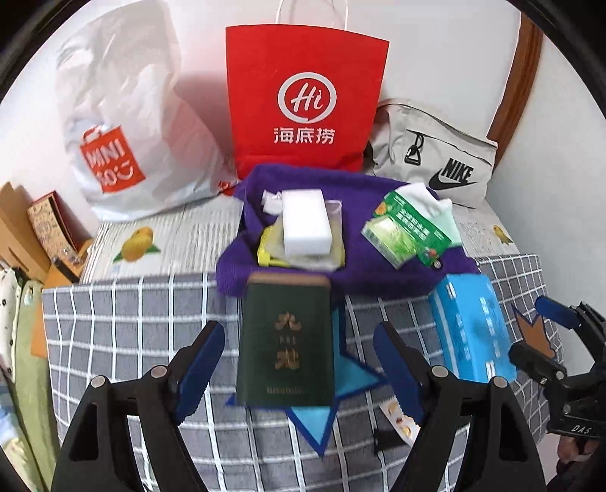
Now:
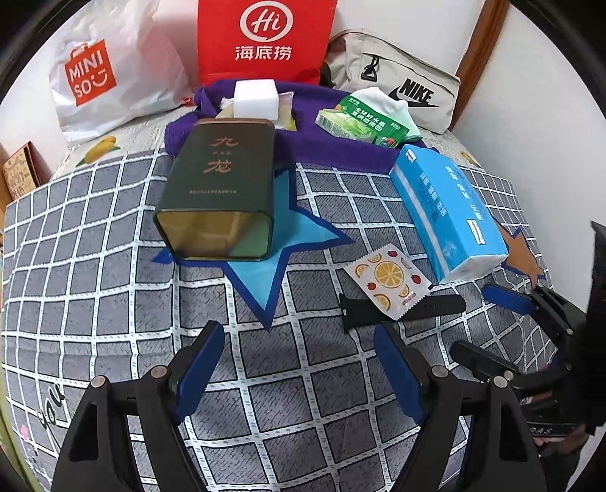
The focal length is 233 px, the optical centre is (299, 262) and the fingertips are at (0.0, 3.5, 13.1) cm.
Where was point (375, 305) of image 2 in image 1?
[399, 435]
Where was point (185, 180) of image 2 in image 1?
[260, 375]
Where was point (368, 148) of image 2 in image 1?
[412, 281]
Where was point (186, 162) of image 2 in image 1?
[257, 350]
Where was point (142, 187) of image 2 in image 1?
[199, 326]
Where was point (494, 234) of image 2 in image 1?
[505, 371]
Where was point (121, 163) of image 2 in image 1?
[169, 287]
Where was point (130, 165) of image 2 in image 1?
[179, 292]
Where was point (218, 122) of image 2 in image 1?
[276, 280]
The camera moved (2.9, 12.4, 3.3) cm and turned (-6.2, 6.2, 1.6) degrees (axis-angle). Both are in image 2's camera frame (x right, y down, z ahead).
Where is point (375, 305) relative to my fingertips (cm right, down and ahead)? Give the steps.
Match in image 1: (399, 435)
Lens distortion: too large to triangulate
Depth ≈ 17.5 cm
Right of the camera ≈ 6.0 cm
Down from the camera ≈ 3.4 cm
Offset = (right, down, depth) − fingertips = (6.0, 3.4, 17.5) − (0.0, 3.5, 13.1) = (6.0, -0.1, 4.4) cm
Between the fingers? no
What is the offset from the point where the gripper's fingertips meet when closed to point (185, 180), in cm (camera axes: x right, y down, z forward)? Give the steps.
Match in image 1: (260, 375)
Lens distortion: too large to triangulate
Depth ≈ 13.5 cm
Right of the camera ≈ -7.6 cm
Down from the camera ≈ -5.5 cm
Offset = (right, down, depth) − fingertips = (-7.6, -5.5, 13.5) − (0.0, 3.5, 13.1) = (-7.6, -9.0, 0.4) cm
Between the fingers? no
